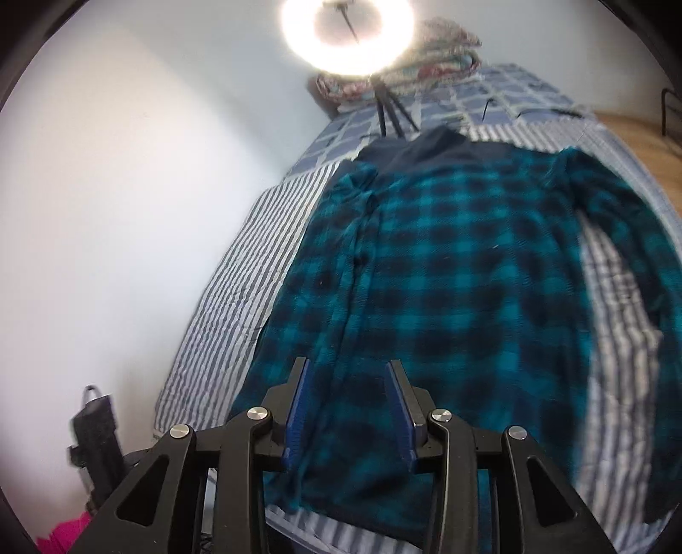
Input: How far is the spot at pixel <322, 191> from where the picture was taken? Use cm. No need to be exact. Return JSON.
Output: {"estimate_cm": 60}
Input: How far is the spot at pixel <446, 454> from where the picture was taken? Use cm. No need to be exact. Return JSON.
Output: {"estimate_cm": 7}
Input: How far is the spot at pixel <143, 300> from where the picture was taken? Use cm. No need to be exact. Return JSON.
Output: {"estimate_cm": 49}
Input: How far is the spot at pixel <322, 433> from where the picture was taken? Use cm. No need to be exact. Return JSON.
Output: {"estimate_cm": 27}
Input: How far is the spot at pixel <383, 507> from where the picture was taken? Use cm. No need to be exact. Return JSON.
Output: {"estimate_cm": 18}
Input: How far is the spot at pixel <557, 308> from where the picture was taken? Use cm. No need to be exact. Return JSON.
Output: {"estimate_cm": 21}
